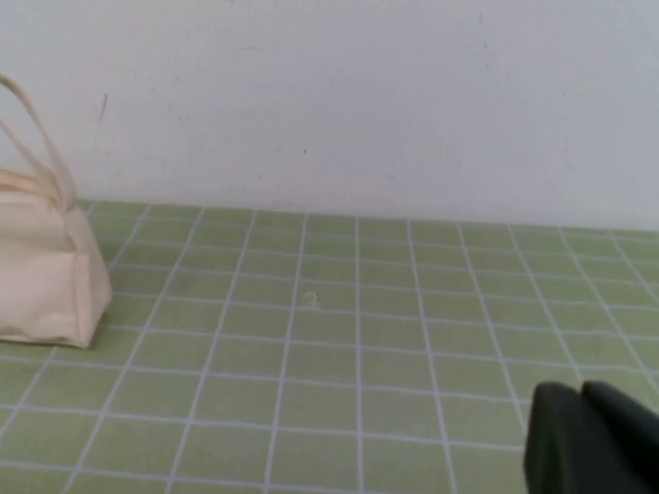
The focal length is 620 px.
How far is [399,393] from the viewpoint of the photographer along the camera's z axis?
1.204 ft

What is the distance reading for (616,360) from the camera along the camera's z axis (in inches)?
16.23

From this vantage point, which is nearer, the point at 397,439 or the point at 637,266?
the point at 397,439

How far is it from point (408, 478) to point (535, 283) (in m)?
0.234

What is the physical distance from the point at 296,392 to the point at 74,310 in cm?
14.0

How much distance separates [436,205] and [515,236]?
7.6cm

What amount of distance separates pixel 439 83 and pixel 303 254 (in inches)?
7.27

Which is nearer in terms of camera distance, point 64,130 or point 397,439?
point 397,439

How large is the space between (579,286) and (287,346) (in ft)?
0.804

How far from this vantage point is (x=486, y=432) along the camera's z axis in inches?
13.60

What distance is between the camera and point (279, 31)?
502 mm

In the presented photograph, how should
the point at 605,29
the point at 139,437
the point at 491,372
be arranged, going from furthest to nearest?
the point at 605,29 → the point at 491,372 → the point at 139,437

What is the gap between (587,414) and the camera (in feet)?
0.324

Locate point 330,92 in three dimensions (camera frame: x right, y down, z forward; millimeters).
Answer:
(8, -138, 526)

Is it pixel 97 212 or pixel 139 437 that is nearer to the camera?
pixel 139 437

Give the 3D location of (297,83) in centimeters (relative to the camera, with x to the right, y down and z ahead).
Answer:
(-2.0, -14.4, 52.3)

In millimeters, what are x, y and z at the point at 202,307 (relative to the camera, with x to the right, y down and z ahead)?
(-81, 36, 424)

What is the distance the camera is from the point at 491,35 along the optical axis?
50.3 centimetres

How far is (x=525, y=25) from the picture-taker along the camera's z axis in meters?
0.499

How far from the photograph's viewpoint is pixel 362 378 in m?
0.375

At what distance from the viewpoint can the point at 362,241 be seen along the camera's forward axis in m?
0.526

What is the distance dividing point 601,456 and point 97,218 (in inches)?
19.44

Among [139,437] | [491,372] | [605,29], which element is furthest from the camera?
[605,29]
